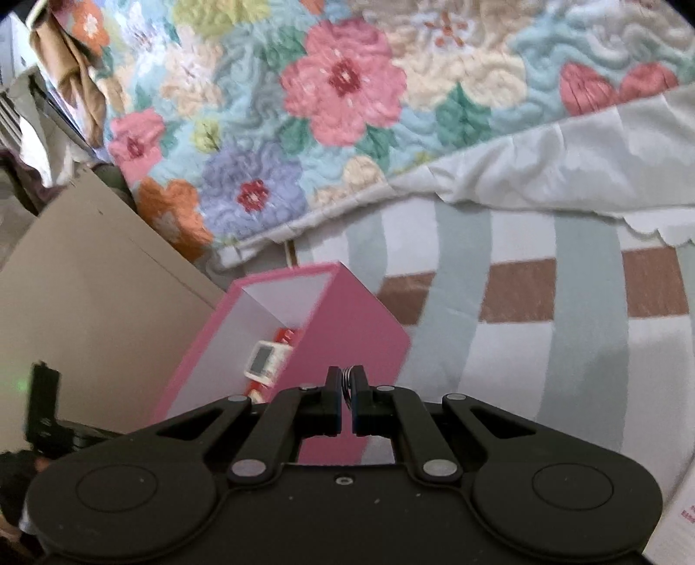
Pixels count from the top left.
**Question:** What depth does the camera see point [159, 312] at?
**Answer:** 398 millimeters.

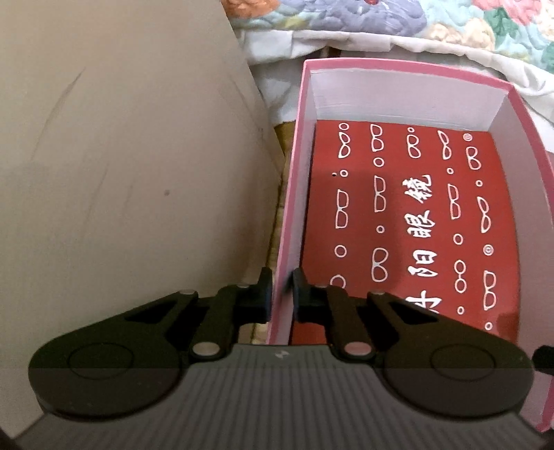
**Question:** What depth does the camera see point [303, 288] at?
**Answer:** 109 millimeters.

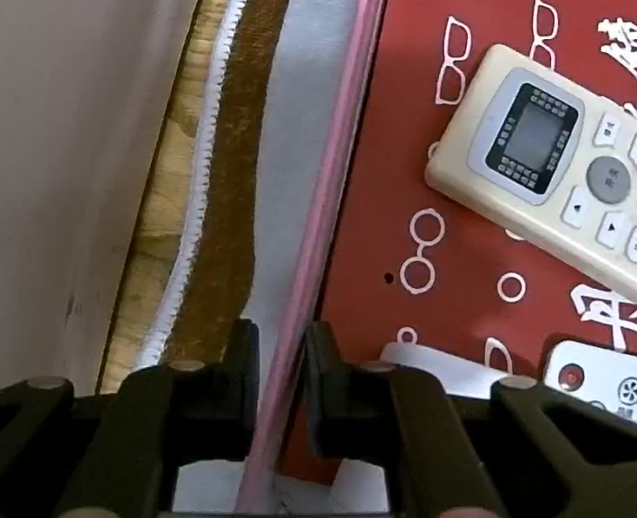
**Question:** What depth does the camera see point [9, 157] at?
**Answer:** 145 millimeters.

